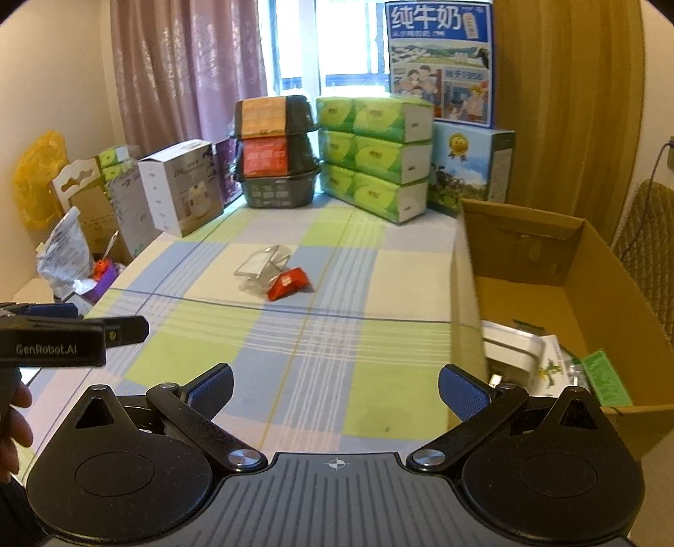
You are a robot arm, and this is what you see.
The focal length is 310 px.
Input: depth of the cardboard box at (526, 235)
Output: 15.8 inches
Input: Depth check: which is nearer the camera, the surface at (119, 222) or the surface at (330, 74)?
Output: the surface at (119, 222)
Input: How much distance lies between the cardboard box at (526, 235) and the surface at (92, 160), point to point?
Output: 71.2 inches
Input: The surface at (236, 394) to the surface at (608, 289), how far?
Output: 18.7 inches
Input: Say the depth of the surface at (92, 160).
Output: 46.0 inches
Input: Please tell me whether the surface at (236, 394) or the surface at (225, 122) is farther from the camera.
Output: the surface at (225, 122)
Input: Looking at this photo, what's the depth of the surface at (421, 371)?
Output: 13.6 inches
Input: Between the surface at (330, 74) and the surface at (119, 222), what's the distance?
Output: 55.8 inches
